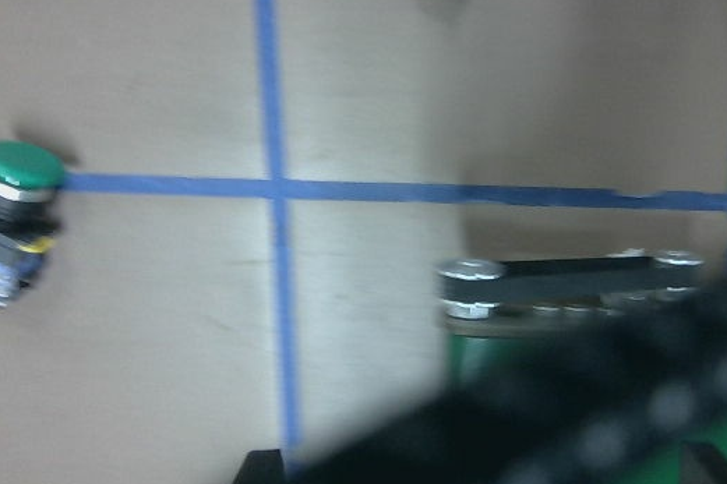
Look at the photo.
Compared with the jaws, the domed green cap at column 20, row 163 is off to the left.
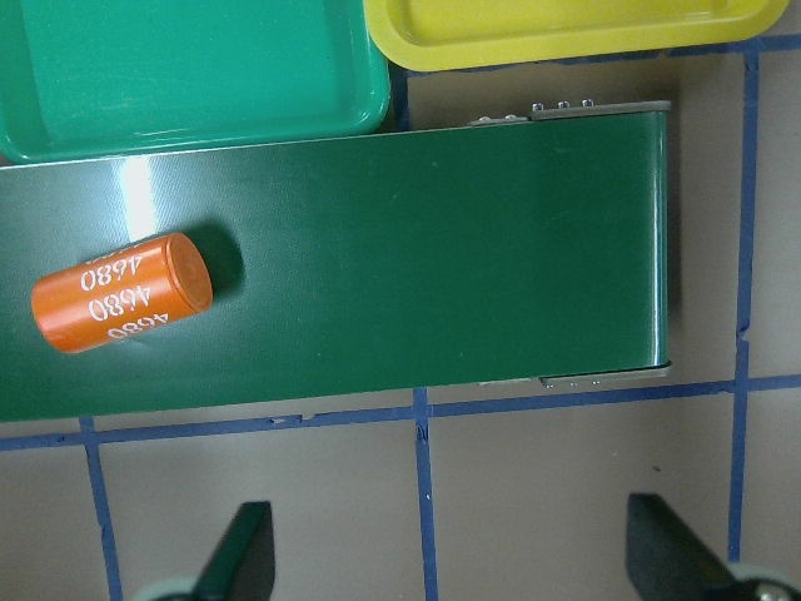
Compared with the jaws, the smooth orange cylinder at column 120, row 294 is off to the left.
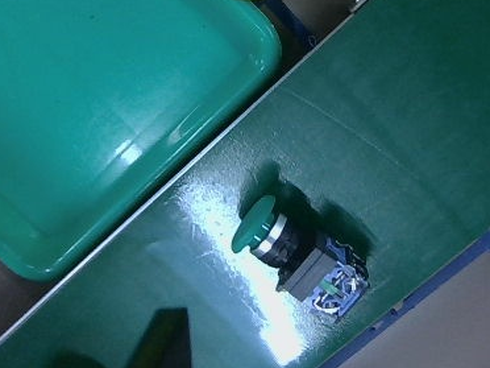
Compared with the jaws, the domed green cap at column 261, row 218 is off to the left.
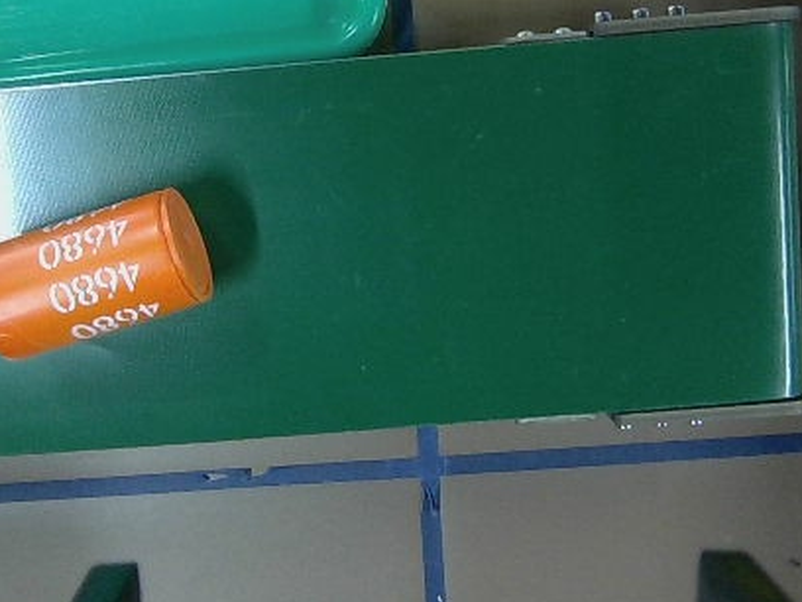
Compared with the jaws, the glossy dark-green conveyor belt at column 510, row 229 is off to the right.
